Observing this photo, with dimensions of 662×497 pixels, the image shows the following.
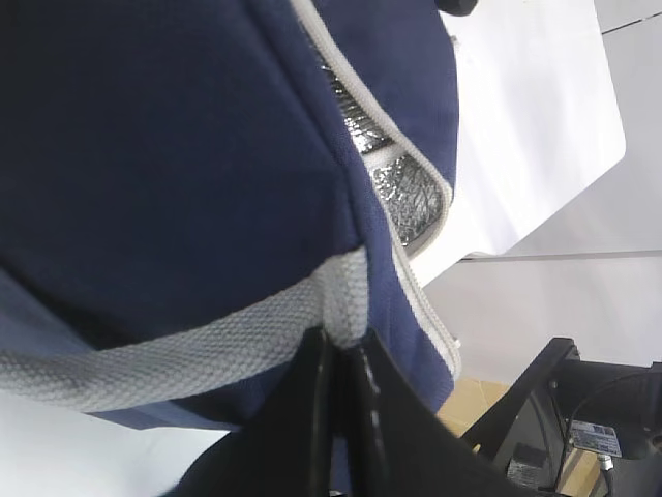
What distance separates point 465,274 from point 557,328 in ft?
0.759

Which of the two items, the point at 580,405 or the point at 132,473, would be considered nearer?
the point at 132,473

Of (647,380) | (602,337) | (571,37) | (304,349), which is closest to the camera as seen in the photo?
(304,349)

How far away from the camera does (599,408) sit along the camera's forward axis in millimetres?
539

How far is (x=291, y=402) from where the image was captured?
8.4 cm

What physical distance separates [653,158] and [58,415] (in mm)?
917

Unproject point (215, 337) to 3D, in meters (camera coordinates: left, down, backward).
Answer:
(0.027, 0.025, -0.118)

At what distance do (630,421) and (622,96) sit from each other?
54.5 centimetres

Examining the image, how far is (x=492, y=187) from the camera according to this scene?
53.1cm

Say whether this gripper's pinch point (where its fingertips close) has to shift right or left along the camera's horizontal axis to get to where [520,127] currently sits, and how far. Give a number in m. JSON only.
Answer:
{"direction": "right", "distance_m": 0.212}

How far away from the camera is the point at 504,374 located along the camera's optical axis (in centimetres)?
138.3

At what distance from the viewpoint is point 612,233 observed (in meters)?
0.965

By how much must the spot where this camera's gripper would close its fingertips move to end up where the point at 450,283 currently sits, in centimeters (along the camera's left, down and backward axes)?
(-30.1, 10.2, -117.7)

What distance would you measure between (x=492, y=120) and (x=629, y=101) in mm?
433

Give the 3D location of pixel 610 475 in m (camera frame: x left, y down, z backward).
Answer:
(-0.322, 0.282, -0.590)

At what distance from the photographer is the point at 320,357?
0.324ft

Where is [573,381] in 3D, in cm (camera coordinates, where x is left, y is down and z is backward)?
(-26.7, 16.6, -56.6)

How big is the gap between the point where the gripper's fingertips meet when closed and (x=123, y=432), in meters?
0.213

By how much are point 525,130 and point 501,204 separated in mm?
107

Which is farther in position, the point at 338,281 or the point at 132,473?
the point at 132,473

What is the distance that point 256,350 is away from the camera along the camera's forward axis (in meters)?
0.116

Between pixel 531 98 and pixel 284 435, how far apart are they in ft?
1.981

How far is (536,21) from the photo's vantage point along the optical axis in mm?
620

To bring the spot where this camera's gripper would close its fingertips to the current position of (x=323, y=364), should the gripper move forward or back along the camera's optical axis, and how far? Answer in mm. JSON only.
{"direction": "back", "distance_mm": 24}

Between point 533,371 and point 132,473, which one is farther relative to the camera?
point 533,371

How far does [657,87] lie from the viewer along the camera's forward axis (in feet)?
2.616

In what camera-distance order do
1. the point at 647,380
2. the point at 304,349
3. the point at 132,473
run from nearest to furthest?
the point at 304,349
the point at 132,473
the point at 647,380
